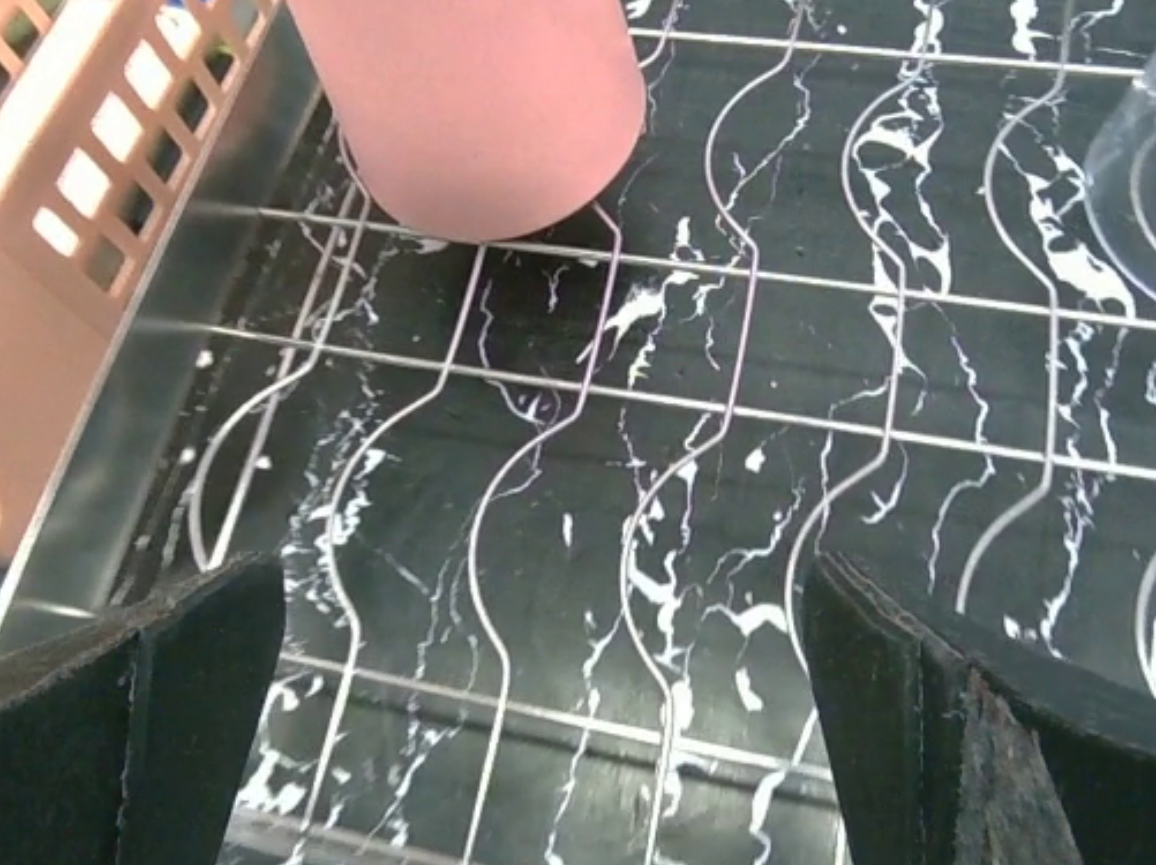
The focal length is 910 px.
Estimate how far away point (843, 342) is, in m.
0.283
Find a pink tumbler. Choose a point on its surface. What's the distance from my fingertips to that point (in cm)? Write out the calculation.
Where the fingertips would meet: pixel (542, 569), depth ≈ 14.9 cm
Pink tumbler: pixel (460, 26), depth ≈ 19.7 cm
Forward = object depth - fingertip depth = 19.7 - 14.9 = 4.8 cm
Right of the fingertips ≈ -2.1 cm
Down from the fingertips ≈ -11.3 cm
Straight-line distance = √(forward² + right² + down²) = √(4.8² + (-2.1)² + (-11.3)²) = 12.5 cm
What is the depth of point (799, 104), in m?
0.321
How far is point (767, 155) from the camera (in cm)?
31.4
